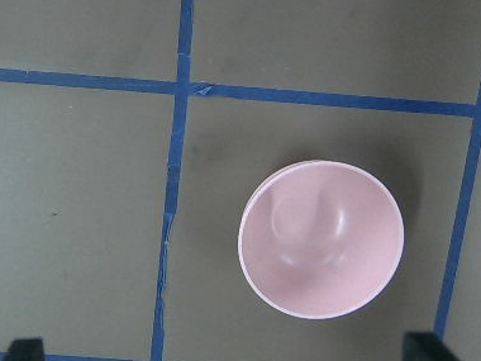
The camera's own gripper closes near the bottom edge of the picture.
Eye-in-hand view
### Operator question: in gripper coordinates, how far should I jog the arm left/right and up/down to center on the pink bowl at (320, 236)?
10 cm right, then 5 cm down

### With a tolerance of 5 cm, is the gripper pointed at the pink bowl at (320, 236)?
no

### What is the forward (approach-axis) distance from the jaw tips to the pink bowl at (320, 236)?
31 cm

